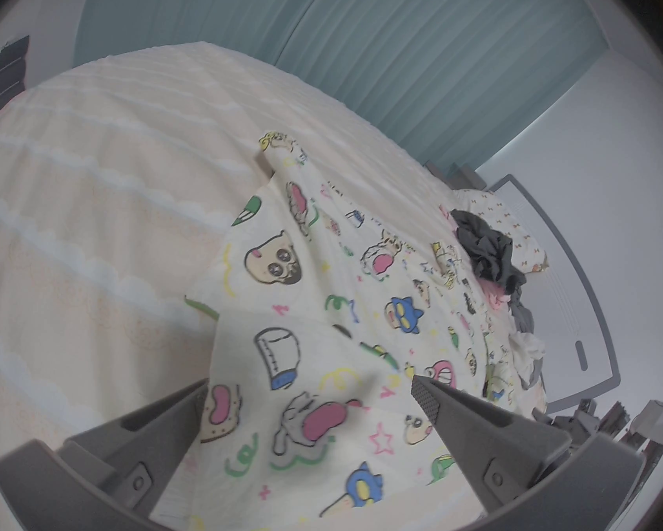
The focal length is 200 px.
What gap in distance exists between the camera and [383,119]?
3.955 feet

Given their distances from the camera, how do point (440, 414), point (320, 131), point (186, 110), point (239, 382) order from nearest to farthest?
point (440, 414)
point (239, 382)
point (186, 110)
point (320, 131)

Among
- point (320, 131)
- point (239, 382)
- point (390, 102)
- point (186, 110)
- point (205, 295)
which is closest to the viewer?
point (239, 382)

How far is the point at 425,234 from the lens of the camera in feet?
1.403

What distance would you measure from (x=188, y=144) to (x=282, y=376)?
0.774ft

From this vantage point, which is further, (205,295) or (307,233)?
(307,233)

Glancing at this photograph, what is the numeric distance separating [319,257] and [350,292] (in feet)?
0.140

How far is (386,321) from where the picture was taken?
18.9 centimetres

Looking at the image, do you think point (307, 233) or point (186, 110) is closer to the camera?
point (307, 233)

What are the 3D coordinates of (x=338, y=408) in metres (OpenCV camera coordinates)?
(0.006, 0.086, 0.106)

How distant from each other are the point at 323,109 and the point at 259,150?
493 mm

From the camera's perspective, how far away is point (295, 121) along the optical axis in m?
0.346

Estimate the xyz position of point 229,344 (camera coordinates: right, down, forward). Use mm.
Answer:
(-54, 42, 96)

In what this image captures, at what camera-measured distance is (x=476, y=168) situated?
4.978 feet

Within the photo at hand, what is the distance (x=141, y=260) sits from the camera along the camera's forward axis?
0.097 meters

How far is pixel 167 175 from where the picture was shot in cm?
13.6

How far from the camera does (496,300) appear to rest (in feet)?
1.727

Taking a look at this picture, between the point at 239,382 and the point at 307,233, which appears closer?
the point at 239,382

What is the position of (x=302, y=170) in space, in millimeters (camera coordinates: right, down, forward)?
(-30, -103, 210)

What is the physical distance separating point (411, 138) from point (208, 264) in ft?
5.429

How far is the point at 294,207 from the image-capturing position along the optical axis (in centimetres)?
17.0

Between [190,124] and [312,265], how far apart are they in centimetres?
23.5

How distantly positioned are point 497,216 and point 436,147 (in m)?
0.711
